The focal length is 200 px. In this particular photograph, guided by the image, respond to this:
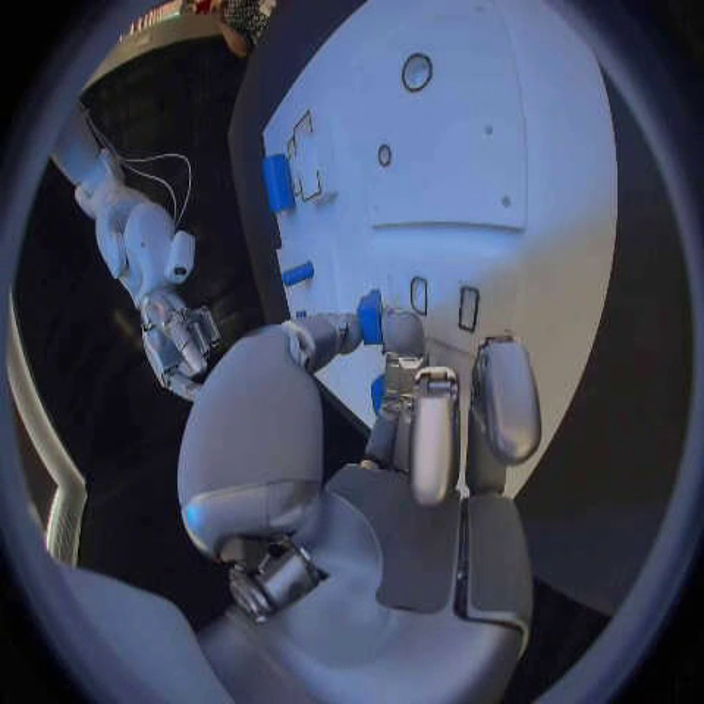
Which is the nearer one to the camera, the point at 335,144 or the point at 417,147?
the point at 417,147

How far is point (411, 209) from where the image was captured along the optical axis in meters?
0.114

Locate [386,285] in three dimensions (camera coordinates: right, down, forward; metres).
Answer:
(0.027, -0.046, 0.162)

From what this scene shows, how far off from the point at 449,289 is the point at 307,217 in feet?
0.629

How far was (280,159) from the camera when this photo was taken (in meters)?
0.203

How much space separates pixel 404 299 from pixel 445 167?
0.272 ft

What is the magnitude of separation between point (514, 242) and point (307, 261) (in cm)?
23.5

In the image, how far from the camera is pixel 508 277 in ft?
0.281

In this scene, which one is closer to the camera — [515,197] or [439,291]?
[515,197]

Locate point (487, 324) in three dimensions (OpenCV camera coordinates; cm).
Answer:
(7.9, -1.4, 10.4)

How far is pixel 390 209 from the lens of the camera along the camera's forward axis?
0.126 metres

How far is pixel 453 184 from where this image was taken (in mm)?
87

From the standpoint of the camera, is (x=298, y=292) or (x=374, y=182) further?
(x=298, y=292)

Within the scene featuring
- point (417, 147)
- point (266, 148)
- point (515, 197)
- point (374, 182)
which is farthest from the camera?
point (266, 148)

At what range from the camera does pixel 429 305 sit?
0.443 ft

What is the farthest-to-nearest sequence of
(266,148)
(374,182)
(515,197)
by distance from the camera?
(266,148)
(374,182)
(515,197)

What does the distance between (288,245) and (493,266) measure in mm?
292

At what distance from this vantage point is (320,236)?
8.55 inches

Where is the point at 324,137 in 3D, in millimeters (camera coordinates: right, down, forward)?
(-27, -158, 140)

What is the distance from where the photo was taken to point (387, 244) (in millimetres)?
146

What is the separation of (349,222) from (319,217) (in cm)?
5.7

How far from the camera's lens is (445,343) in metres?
0.134

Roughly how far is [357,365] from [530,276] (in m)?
0.209
